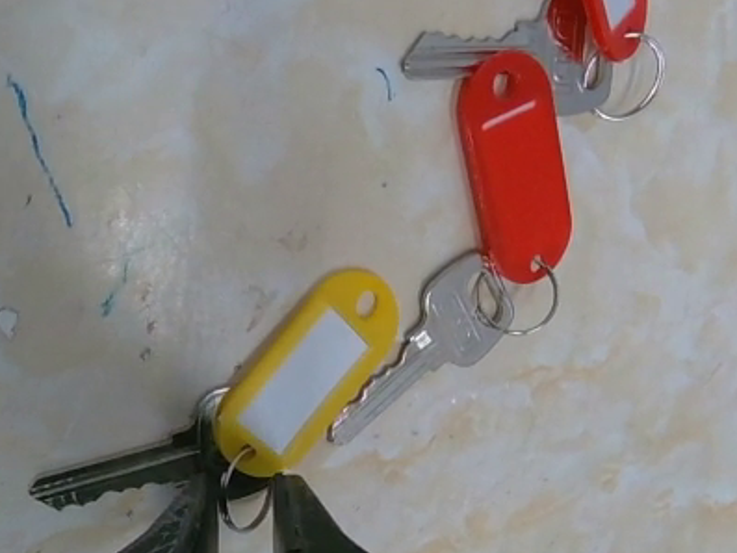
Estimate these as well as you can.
Q1. Which piece, right or left, would the red-tagged key located at (507, 119) land in if the picture were sliced top to bottom at a point between the red-tagged key located at (507, 119) and the yellow-tagged key located at (336, 338)?
A1. Right.

Q2. Which side of the frame, left or right, holds the red-tagged key located at (507, 119)?
A2. Right.

